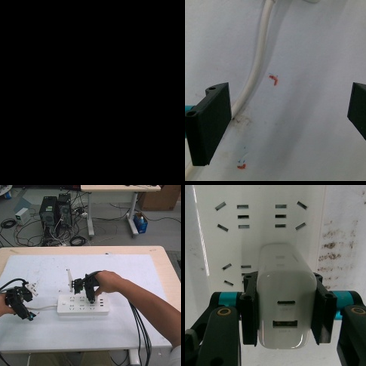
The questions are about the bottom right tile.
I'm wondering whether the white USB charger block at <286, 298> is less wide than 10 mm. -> no
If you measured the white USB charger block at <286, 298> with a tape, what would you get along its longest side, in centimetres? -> 6.9 cm
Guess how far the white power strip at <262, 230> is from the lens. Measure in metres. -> 0.113 m
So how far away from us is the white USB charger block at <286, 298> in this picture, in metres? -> 0.080 m
